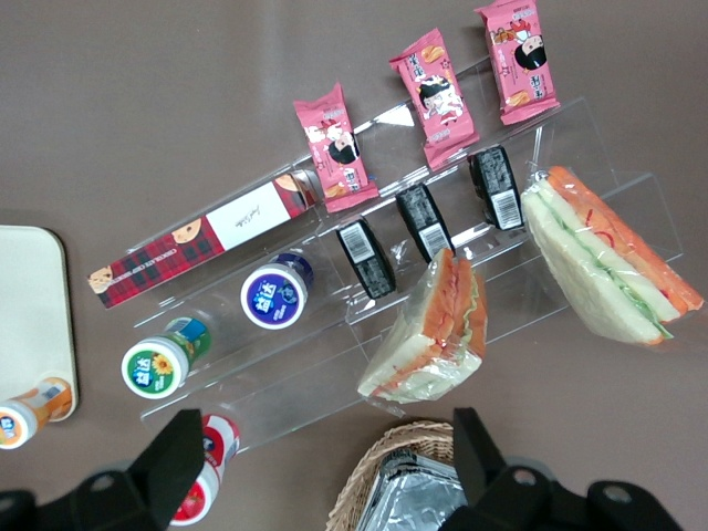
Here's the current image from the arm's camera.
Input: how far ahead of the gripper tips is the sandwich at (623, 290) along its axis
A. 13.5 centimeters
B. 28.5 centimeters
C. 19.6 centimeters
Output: A
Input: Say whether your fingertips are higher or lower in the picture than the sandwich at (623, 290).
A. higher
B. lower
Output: B
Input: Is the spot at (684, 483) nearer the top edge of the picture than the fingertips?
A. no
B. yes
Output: A
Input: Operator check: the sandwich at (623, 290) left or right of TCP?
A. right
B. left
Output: A
